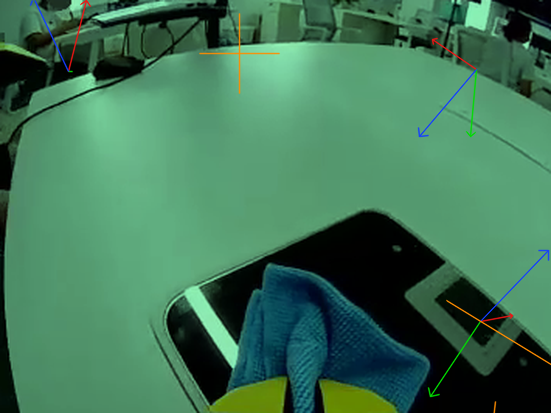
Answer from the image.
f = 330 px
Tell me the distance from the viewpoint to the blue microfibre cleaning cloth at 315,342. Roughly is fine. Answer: ~115 millimetres
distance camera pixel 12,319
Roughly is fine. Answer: ~132 millimetres
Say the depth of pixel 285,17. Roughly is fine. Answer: ~3928 millimetres
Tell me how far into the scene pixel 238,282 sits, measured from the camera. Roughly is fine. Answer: ~163 millimetres
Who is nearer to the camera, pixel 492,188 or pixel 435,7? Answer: pixel 492,188
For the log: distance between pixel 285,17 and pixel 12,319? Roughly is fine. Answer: ~4642 millimetres
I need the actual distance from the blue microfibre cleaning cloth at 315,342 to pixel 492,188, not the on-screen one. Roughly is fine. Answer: ~263 millimetres
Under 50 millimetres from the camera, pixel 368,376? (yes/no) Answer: no
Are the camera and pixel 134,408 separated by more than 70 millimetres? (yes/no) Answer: yes
